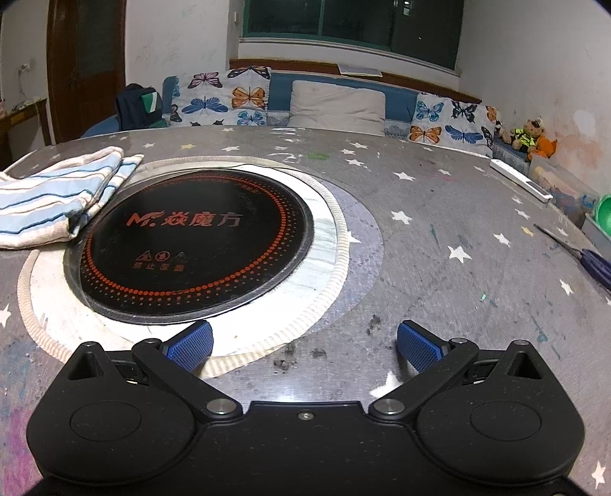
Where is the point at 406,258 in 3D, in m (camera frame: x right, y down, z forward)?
(0.080, -0.002, 0.227)

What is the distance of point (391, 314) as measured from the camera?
0.589 ft

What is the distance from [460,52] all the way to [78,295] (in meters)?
3.081

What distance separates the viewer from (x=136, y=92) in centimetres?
100.8

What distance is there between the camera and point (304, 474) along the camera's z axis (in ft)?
0.134

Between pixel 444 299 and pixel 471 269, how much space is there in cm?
5.8

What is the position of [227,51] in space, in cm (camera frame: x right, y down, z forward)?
(-53.1, -135.6, 140.6)

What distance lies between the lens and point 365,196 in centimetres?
30.8

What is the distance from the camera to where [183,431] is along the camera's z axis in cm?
4.8

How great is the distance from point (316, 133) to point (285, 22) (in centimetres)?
213.2

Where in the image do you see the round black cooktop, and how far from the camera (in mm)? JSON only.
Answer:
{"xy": [199, 248], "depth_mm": 214}

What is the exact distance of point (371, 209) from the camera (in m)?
0.286

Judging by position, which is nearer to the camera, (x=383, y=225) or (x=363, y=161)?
(x=383, y=225)

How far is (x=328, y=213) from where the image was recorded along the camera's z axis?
0.271 metres

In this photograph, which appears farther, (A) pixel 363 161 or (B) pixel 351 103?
(B) pixel 351 103

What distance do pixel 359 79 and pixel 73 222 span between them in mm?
1818

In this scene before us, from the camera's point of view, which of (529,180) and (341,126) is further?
(341,126)

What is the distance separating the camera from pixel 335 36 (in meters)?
1.843
